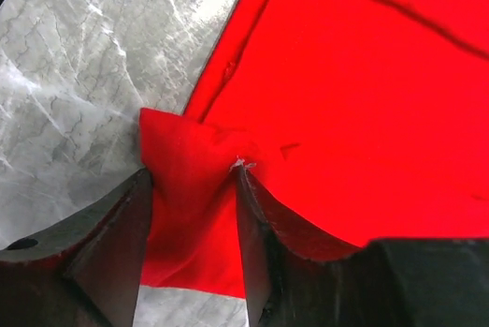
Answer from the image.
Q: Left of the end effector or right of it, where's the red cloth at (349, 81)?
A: right
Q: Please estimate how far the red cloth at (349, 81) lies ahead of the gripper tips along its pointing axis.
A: 37 mm
